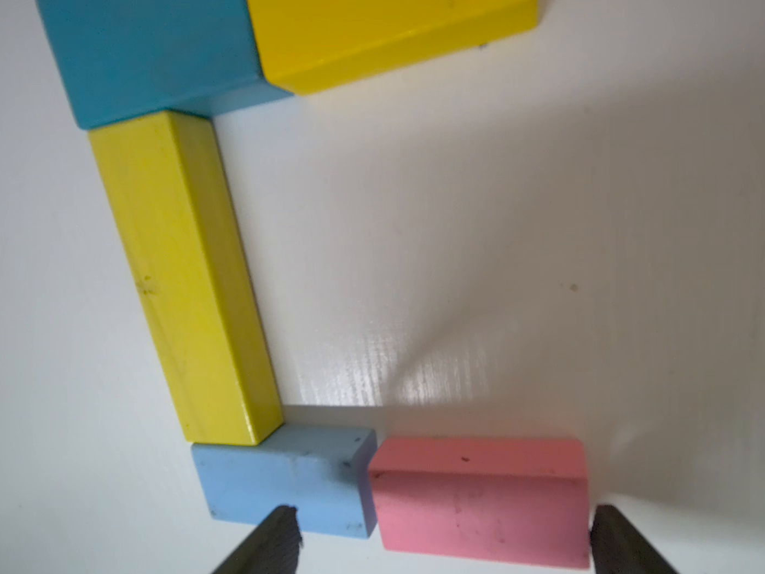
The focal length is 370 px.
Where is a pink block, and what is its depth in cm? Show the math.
Position in the image: (473, 498)
Edges: (374, 501), (588, 504)
Size in pixels = √((588 - 374)² + (504 - 501)²) = 214 px
True size ≈ 5.9 cm
Depth = focal length · true size / size in pixels = 370 · 5.9 / 214 = 10.2 cm
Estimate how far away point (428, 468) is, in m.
0.102
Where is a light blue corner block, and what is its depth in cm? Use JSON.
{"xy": [305, 468], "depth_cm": 11.2}
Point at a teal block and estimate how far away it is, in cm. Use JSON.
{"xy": [145, 56], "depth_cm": 8.9}
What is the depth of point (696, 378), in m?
0.093
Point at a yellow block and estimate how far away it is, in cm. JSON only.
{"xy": [156, 151], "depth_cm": 9.6}
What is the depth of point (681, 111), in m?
0.080
